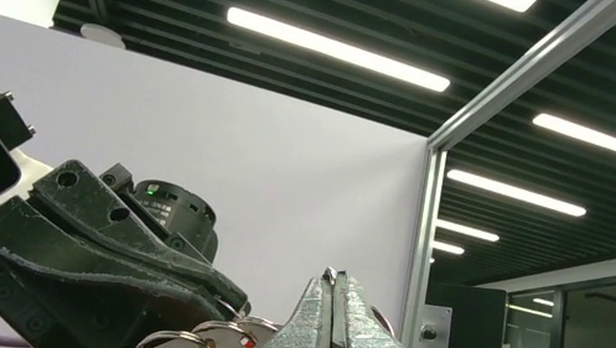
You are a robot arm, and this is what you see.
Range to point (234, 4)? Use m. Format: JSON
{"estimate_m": 2.61}

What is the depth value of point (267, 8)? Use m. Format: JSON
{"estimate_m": 2.63}

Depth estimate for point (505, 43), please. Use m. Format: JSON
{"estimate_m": 2.57}

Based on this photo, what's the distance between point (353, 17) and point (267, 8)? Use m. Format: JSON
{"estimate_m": 0.41}

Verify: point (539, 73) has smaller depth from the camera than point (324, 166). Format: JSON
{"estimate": true}

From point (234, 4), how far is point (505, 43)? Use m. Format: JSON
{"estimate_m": 1.30}

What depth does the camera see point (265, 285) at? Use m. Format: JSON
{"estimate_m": 0.88}

